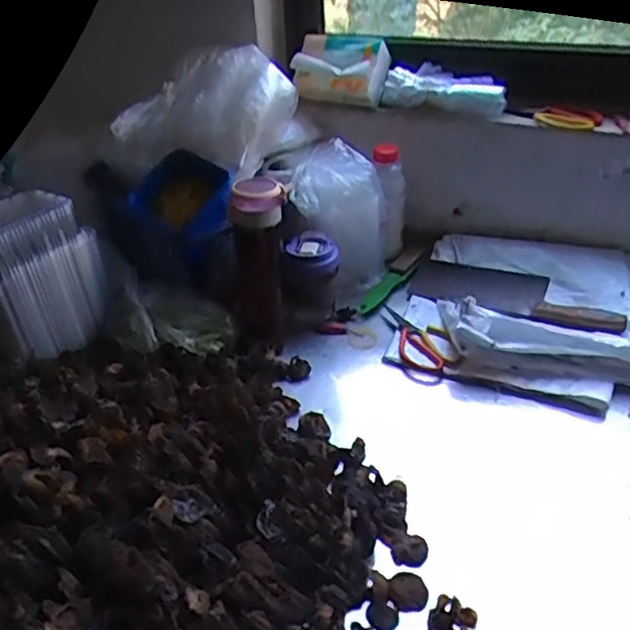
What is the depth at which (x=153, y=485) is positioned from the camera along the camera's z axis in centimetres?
58.8

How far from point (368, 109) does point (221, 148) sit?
0.873ft

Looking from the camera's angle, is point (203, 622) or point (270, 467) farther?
point (270, 467)

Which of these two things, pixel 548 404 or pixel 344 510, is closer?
pixel 344 510

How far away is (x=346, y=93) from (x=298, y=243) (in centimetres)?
27.7

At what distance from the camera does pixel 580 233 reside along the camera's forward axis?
101.9 centimetres

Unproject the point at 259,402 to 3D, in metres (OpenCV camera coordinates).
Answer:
(-0.070, 0.110, 0.794)

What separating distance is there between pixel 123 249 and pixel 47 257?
24.7cm

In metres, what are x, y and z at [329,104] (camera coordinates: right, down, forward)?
(0.024, -0.356, 1.067)

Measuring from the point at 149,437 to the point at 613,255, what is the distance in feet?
2.572

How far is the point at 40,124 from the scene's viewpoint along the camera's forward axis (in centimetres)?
116.7

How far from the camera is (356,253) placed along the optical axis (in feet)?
3.363

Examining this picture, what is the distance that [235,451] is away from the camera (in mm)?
684

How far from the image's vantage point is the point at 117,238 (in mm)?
1081

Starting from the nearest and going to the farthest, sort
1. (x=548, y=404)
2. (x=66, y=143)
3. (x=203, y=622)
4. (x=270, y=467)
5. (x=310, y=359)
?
(x=203, y=622), (x=270, y=467), (x=548, y=404), (x=310, y=359), (x=66, y=143)

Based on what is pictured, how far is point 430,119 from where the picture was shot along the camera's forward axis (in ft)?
3.339

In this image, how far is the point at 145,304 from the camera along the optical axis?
934mm

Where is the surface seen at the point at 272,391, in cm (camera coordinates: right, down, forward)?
(-5.7, 10.2, 84.7)

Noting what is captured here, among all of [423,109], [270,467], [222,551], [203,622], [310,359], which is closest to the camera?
[203,622]

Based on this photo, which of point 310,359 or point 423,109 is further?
point 423,109

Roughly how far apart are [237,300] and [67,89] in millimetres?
502

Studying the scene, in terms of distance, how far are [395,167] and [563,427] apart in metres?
0.483

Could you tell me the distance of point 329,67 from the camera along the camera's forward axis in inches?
39.87
